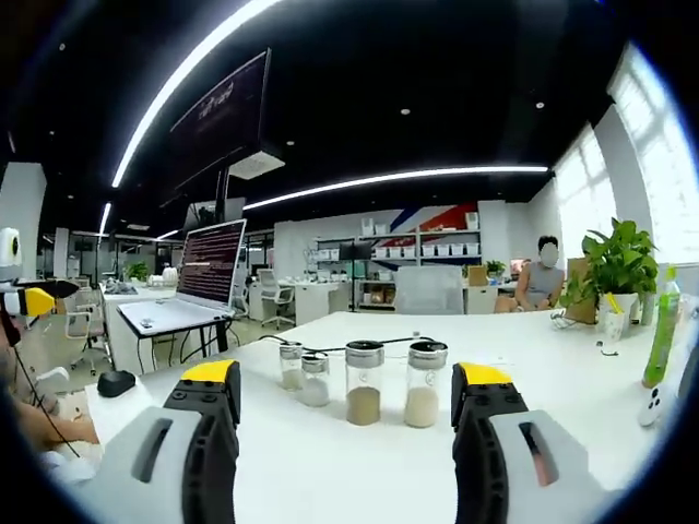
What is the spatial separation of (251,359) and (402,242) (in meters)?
5.03

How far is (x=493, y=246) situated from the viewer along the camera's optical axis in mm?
4349

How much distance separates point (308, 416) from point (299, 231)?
5631 mm

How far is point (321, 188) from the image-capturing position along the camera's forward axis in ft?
13.64

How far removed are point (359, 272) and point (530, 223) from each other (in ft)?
13.65

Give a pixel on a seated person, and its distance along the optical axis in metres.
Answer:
(540, 282), 1.504 metres

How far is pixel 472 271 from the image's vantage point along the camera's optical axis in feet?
8.81

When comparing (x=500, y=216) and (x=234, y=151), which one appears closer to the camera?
(x=234, y=151)

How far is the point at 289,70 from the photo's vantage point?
151.5cm

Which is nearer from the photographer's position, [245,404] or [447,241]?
[245,404]

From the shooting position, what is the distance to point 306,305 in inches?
143.66

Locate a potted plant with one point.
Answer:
(617,268)

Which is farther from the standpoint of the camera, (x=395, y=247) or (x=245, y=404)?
(x=395, y=247)

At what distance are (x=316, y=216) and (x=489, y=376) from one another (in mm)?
5831

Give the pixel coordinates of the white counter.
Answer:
(546, 371)

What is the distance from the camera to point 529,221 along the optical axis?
4022 millimetres

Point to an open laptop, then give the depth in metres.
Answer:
(197, 284), 0.592 metres

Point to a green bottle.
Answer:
(662,333)

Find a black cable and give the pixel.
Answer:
(338, 348)

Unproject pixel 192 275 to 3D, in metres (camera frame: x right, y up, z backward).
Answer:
(-0.497, -0.047, -0.616)

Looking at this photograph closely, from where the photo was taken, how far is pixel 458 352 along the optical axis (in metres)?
0.55

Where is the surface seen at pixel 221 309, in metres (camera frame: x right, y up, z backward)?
(-0.323, -0.124, -0.516)

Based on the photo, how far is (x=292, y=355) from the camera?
0.39 m
